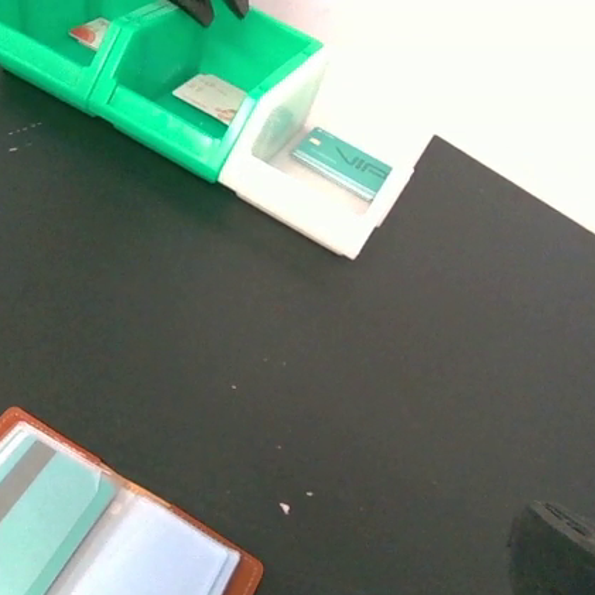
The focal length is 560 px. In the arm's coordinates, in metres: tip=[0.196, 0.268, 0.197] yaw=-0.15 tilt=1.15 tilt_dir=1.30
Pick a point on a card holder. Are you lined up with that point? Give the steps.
Card holder: at (116, 587)
Where the gripper would land if it went straight down: below the picture
Offset right in the picture ≈ -0.013 m
Offset up in the picture ≈ 0.038 m
Picture right, in the arm's axes = (cos(yaw), sin(yaw)) = (cos(-0.15), sin(-0.15)) = (0.989, -0.149)
Picture up, in the arm's axes = (-sin(yaw), cos(yaw)) = (0.149, 0.989)
Move = offset right * picture right + offset up * picture up = -0.013 * (0.989, -0.149) + 0.038 * (0.149, 0.989) = (-0.007, 0.040) m
New position = tip + move = (0.196, 0.268) + (-0.007, 0.040) = (0.189, 0.308) m
Length of the move = sqrt((-0.007)^2 + 0.040^2) = 0.041 m
Lined up (within 0.02 m)? 0.041 >= 0.02, so no
